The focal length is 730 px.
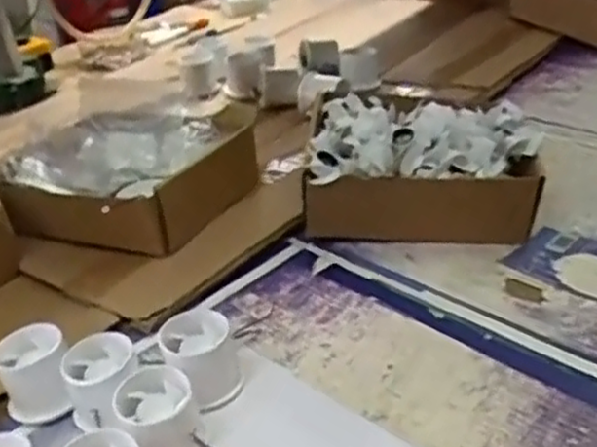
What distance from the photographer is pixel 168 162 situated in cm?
77.2

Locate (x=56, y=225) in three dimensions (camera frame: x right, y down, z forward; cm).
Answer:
(-23.8, 0.2, 71.9)

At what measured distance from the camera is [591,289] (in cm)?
61.1

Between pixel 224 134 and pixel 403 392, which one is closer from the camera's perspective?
pixel 403 392

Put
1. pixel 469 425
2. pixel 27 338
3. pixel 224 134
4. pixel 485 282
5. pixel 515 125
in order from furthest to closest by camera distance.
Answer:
pixel 224 134, pixel 515 125, pixel 485 282, pixel 27 338, pixel 469 425

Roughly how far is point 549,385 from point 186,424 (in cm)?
25.4

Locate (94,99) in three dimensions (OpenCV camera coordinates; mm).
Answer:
(-215, -131, 774)

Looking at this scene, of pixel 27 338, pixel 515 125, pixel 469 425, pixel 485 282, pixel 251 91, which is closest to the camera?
pixel 469 425

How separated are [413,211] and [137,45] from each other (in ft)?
2.587

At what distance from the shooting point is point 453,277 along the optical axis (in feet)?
2.090

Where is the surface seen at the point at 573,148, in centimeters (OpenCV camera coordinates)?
(30.8, -8.4, 83.1)

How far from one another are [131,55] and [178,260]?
610 millimetres

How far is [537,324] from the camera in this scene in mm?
574

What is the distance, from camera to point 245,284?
0.658m

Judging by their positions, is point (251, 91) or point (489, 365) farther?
point (251, 91)

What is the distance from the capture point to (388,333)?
1.898 ft

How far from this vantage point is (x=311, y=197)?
0.669 metres

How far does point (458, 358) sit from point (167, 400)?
0.217 meters

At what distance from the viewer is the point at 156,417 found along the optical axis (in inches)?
18.91

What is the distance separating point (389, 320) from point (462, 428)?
0.400 ft

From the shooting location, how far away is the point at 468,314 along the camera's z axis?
593mm

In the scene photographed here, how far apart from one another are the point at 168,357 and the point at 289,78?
593 millimetres
